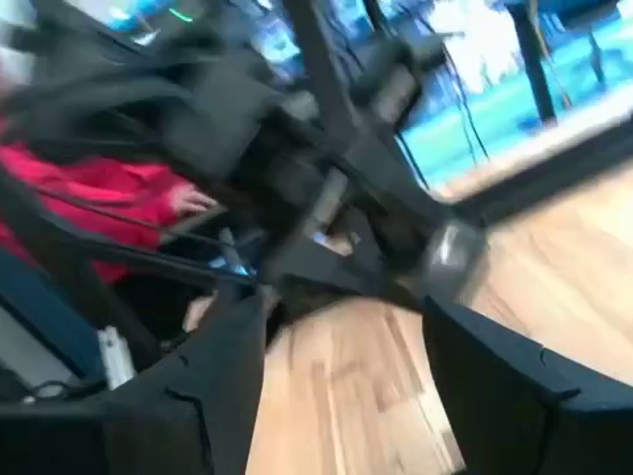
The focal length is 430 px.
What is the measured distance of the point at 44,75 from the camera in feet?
0.636

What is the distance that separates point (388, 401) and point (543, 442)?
0.325 meters

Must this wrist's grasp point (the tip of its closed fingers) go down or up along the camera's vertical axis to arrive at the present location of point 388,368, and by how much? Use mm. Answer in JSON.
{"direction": "down", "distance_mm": 103}

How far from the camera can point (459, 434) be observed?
0.286ft

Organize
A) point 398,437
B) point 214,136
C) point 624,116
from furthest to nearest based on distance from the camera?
point 624,116 > point 398,437 > point 214,136

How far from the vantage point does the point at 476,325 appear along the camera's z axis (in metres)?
0.086

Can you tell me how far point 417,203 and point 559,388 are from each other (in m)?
0.138

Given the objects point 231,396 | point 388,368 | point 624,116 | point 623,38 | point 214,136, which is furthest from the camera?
point 623,38

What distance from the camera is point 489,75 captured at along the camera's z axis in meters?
3.061

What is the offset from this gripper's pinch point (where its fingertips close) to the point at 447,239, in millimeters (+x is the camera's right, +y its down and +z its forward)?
(46, -18, 72)

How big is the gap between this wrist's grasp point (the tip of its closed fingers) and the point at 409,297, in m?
0.081

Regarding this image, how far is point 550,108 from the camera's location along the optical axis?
2322mm

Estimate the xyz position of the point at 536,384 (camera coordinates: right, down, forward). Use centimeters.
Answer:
(3.2, 2.2, 6.3)

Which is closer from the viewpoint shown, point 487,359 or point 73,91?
point 487,359

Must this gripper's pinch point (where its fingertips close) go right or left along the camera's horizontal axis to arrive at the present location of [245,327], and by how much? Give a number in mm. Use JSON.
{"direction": "left", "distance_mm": 23}

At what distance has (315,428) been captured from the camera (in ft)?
1.243

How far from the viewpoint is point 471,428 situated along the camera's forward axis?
0.269ft

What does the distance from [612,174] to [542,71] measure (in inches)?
81.57

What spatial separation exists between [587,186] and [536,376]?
496 millimetres

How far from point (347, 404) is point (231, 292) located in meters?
0.195

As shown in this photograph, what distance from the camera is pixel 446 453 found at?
11.99 inches

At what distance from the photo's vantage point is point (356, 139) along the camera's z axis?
0.203 meters

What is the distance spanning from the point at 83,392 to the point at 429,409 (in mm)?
505

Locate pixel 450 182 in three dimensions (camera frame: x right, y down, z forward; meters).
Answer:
(0.193, -0.079, 0.618)

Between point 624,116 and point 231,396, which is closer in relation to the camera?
point 231,396

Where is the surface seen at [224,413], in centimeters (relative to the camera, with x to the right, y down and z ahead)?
(-1.5, 2.9, 7.0)

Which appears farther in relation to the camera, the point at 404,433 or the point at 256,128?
the point at 404,433
